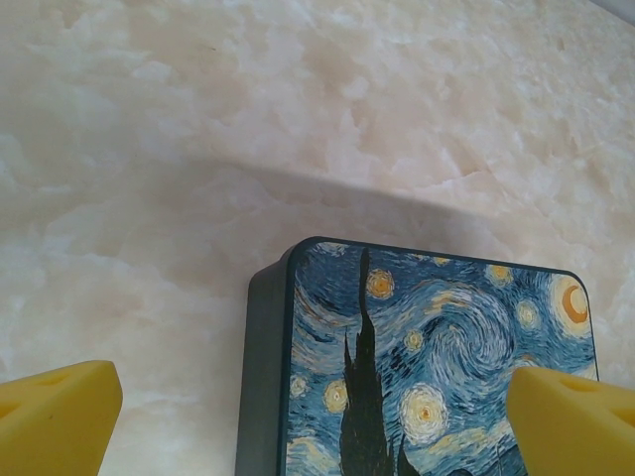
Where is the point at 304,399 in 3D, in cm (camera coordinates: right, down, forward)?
(-0.2, 5.7, 14.0)

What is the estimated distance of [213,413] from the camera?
0.196m

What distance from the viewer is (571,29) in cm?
40.6

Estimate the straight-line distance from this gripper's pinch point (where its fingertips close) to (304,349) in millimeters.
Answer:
50

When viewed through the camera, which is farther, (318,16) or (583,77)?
(583,77)

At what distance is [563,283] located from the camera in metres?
0.205

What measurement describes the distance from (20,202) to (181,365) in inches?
4.29

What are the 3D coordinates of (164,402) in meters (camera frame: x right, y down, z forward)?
(-0.071, 0.078, 0.188)

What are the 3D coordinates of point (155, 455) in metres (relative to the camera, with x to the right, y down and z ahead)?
(-0.073, 0.101, 0.182)

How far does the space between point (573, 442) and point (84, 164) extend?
0.220 m

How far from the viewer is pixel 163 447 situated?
0.603ft

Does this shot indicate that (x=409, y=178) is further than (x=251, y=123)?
Yes

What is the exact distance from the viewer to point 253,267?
0.220m

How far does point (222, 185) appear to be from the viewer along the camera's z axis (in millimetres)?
223

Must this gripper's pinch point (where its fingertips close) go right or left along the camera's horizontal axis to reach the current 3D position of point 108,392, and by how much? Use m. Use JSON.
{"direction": "left", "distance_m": 0.048}

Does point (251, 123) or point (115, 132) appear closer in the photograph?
point (115, 132)

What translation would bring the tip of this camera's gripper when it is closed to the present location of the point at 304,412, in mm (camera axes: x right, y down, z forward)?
(-3, 27, 45)

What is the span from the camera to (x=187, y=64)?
0.756 ft

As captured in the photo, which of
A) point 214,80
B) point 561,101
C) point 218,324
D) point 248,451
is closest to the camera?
point 248,451

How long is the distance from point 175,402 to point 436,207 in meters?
0.208

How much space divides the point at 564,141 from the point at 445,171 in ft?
0.506

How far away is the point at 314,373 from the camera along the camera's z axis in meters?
0.143

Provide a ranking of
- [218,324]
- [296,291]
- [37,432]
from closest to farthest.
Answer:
[37,432]
[296,291]
[218,324]

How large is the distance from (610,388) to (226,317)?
0.168 meters

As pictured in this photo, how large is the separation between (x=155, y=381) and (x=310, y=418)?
9.0cm

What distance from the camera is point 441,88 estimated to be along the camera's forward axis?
30.9 centimetres

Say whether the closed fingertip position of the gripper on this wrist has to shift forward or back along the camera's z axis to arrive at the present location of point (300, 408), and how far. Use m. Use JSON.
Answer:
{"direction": "forward", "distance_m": 0.045}
